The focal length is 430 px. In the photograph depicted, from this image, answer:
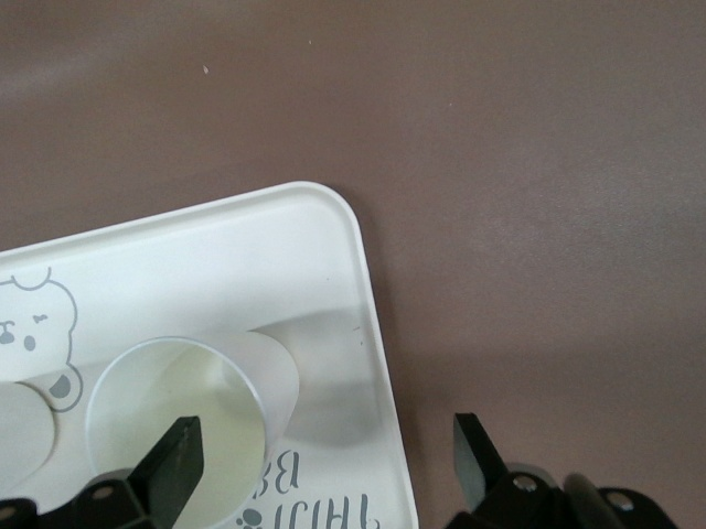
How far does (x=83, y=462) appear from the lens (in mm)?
261

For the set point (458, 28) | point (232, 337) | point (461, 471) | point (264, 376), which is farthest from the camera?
point (458, 28)

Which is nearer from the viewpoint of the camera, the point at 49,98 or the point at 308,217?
the point at 308,217

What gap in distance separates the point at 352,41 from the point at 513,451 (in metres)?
0.244

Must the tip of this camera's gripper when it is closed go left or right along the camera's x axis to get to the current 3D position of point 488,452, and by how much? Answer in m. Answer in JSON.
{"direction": "right", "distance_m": 0.048}

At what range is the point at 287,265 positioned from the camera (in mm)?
243

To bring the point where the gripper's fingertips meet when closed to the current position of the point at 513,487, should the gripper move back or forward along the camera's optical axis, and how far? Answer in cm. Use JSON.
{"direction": "back", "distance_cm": 6.2}

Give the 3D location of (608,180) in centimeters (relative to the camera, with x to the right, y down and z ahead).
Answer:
(13.3, -4.5, 22.3)

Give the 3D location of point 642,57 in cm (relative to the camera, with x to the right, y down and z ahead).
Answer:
(15.0, -10.9, 22.1)

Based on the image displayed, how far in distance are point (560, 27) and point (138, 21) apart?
0.246 meters

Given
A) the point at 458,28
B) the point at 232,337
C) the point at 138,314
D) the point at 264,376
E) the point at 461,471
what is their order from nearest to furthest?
the point at 461,471
the point at 264,376
the point at 232,337
the point at 458,28
the point at 138,314

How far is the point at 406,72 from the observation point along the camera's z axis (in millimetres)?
237

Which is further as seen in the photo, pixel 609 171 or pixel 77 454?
pixel 77 454

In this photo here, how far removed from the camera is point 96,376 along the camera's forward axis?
0.855ft

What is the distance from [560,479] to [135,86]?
1.093 ft

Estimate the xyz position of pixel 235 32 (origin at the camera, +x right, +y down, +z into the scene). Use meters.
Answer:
(-0.071, -0.139, 0.251)

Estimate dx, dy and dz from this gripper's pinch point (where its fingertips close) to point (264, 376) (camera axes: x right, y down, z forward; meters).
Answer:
(-0.027, -0.014, 0.014)

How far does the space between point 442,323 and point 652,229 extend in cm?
11.8

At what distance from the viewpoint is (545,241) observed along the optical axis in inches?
8.92

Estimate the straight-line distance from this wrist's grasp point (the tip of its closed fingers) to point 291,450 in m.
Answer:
0.094

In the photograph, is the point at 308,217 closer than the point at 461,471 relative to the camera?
No

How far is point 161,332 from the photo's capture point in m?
0.255

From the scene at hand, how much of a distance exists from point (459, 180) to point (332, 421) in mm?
151

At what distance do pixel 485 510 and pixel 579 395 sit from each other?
0.521ft

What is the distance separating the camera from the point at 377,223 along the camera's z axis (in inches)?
9.41

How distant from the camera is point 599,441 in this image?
222mm

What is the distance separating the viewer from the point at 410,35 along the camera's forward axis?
237 millimetres
